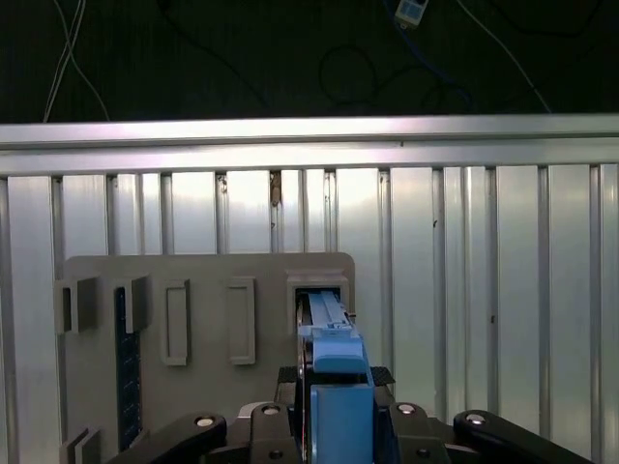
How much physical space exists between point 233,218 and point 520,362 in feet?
0.79

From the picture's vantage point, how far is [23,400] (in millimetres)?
280

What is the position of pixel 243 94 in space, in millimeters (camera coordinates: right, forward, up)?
(-186, 1114, 413)

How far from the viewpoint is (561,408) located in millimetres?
287

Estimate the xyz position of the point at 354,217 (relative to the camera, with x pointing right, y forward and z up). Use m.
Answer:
(0.035, 0.283, 0.014)

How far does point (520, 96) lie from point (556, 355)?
3.541 ft

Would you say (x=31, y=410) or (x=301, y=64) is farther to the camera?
(x=301, y=64)

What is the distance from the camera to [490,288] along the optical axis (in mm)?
287

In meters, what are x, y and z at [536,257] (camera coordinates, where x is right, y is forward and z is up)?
(0.172, 0.286, -0.016)

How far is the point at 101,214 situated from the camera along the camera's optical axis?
11.00 inches

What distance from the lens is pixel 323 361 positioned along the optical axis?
0.439 feet

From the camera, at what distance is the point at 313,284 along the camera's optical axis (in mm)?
241

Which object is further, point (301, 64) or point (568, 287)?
point (301, 64)

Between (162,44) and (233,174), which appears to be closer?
(233,174)

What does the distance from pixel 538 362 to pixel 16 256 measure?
0.40 meters

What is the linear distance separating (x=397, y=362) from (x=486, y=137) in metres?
0.18

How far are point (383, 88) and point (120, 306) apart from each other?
1048mm

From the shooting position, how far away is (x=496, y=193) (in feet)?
0.93

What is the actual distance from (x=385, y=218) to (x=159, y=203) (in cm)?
16.7

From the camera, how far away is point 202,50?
110.8cm

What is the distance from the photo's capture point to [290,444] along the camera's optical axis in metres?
0.10
